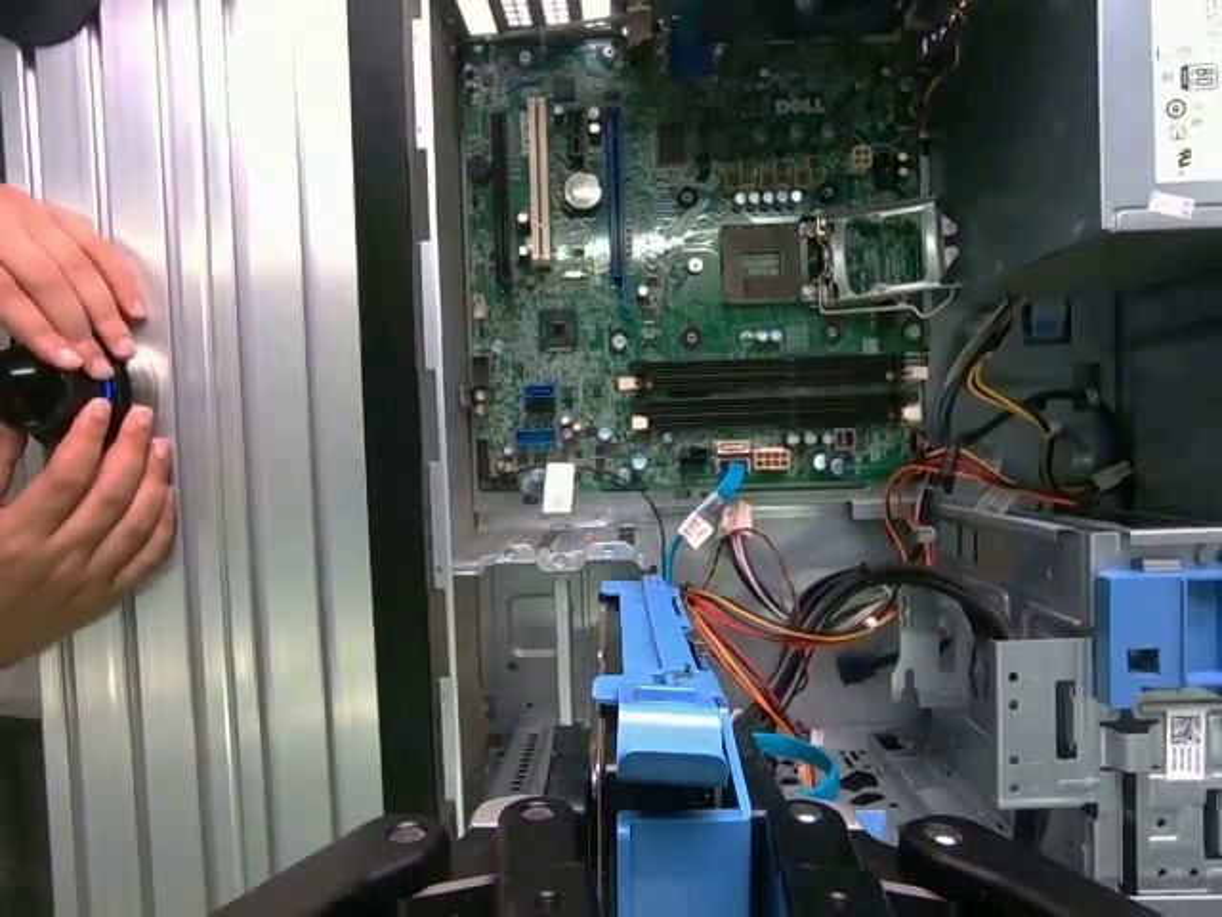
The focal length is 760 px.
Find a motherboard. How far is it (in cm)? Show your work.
Location: (684, 314)
Endpoints: (469, 263), (925, 261)
Apparent span = √((925 − 469)² + (263 − 261)²) = 456 px
Real span ≈ 24.3 cm
Distance = focal length × real span ÷ apparent span = 760 × 24.3 ÷ 456 = 40.5 cm
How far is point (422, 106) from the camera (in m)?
0.259
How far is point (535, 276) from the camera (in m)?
0.408
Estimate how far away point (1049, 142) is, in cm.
29.2
